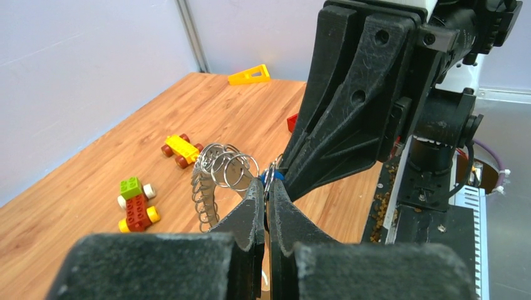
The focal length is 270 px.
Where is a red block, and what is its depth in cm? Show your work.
Pixel: (139, 222)
Endpoints: (126, 215), (146, 211)
Size in the image = sqrt((146 - 126)^2 + (215 - 211)^2) = 20 px
True size: about 3.3 cm
Depth = focal length * true size / size in the image = 270 * 3.3 / 20 = 44.5 cm
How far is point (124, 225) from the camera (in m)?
0.448
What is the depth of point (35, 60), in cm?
58.2
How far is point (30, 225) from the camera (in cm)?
51.5
